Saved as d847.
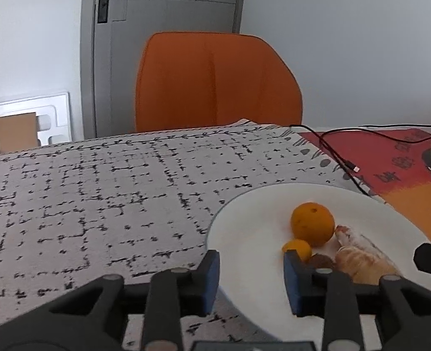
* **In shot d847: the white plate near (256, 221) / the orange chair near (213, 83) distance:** 59.3 cm.
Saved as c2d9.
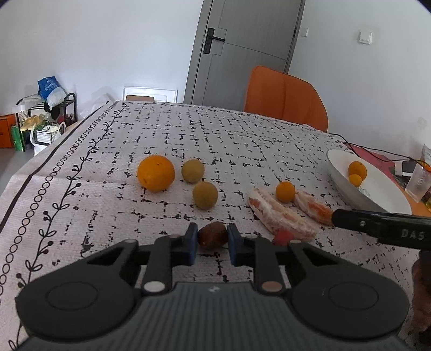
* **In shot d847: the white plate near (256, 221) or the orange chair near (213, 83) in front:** The white plate.
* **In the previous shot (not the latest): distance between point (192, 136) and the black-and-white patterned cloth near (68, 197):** 23.3 cm.
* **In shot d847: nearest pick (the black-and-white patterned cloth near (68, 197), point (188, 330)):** Point (188, 330).
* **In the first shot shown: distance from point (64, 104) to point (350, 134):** 141.6 cm.
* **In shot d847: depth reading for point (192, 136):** 50.0 cm.
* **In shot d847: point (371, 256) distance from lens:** 22.2 cm.
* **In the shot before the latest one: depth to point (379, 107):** 89.6 cm.
